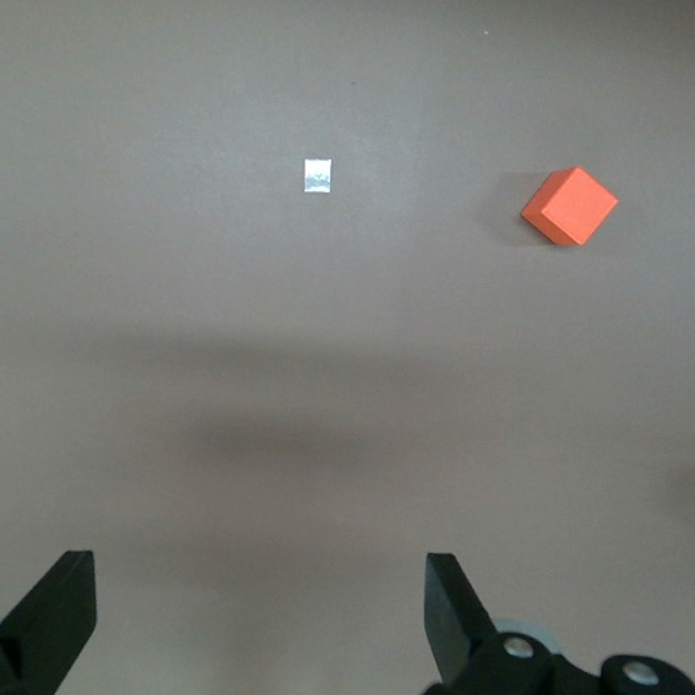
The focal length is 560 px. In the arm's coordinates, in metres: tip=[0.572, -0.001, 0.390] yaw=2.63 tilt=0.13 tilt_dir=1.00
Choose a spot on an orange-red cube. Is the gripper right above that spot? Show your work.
Orange-red cube: pixel (571, 206)
Where the gripper would land: (289, 327)
Error right in the picture ≈ 0.246 m
Error up in the picture ≈ 0.111 m
Picture right, in the arm's axes = (cos(yaw), sin(yaw)) = (cos(2.63), sin(2.63)) = (-0.872, 0.490)
Picture up, in the arm's axes = (-sin(yaw), cos(yaw)) = (-0.490, -0.872)
Move = error right × picture right + error up × picture up = 0.246 × (-0.872, 0.490) + 0.111 × (-0.490, -0.872) = (-0.269, 0.024) m
New position = tip + move = (0.572, -0.001) + (-0.269, 0.024) = (0.303, 0.023) m
Distance to move = √((-0.269)² + 0.024²) = 0.270 m
Lined up (within 0.02 m)? 0.270 ≥ 0.02, so no
